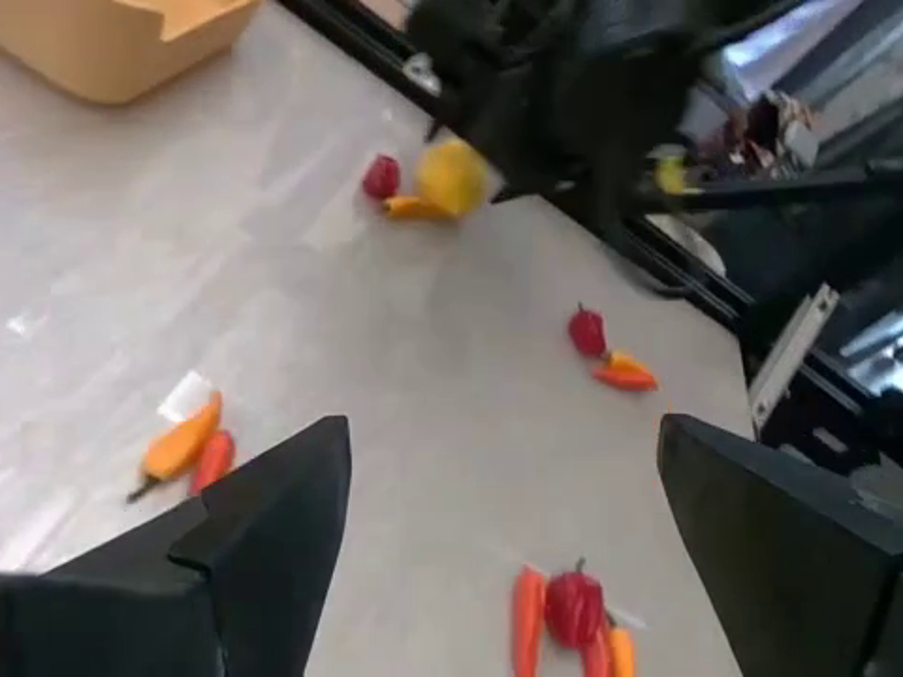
**Question:** Do we move right or left to line up with the red pepper at 574,589?
A. right
B. left
**Answer:** A

**Question:** Where along the depth axis is the red pepper at 574,589, counting from the camera?
A. 32.2 cm
B. 70.8 cm
**Answer:** A

